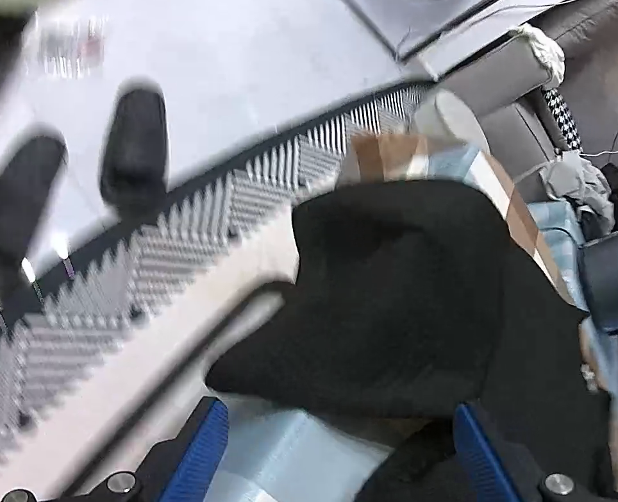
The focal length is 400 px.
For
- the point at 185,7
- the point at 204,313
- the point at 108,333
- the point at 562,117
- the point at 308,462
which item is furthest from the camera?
the point at 562,117

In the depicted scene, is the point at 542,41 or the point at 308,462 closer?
the point at 308,462

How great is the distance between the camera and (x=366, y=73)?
1753 mm

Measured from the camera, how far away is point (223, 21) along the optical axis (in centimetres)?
128.5

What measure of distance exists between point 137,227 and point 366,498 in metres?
0.74

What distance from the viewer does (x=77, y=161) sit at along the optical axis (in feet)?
2.53

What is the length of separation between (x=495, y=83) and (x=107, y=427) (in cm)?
171.8

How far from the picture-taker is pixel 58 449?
0.50m

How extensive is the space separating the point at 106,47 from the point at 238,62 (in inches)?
18.18

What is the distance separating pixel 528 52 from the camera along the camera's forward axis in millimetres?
1262

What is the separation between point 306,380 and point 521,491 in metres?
0.16

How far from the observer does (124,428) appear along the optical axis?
1.947ft

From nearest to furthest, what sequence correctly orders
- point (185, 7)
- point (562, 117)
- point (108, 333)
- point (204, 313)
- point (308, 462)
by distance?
point (308, 462) → point (108, 333) → point (204, 313) → point (185, 7) → point (562, 117)

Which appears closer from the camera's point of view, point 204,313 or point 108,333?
point 108,333

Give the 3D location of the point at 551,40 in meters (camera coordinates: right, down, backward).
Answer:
(1.127, -1.079, -1.469)

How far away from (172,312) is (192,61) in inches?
31.93

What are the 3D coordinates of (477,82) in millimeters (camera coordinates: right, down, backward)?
(683, -731, -1454)

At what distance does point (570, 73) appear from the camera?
1.91 metres

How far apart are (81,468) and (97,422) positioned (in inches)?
3.51

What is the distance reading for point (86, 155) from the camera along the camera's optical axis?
2.590ft

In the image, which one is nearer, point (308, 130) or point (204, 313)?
point (204, 313)

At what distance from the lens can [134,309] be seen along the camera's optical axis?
70.9cm

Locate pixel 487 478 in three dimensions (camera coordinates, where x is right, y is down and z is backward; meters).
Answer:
(0.042, 0.052, -0.075)
